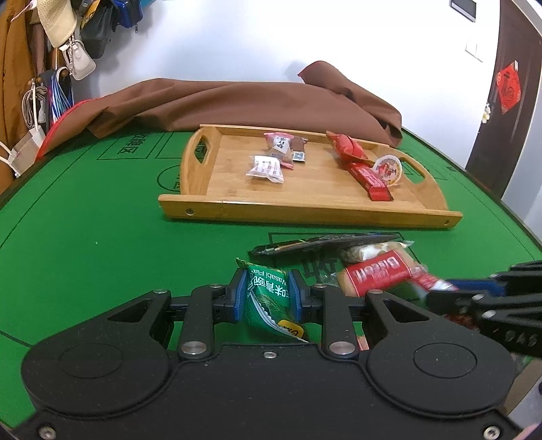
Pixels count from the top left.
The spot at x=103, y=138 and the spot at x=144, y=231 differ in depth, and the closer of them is the spot at x=144, y=231.
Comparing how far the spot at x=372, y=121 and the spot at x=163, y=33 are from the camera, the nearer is the spot at x=372, y=121.
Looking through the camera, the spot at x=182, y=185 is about 24.7 centimeters away.
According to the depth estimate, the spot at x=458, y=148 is 114.5 centimeters from the camera.
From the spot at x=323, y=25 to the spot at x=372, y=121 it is 58.1 centimeters.
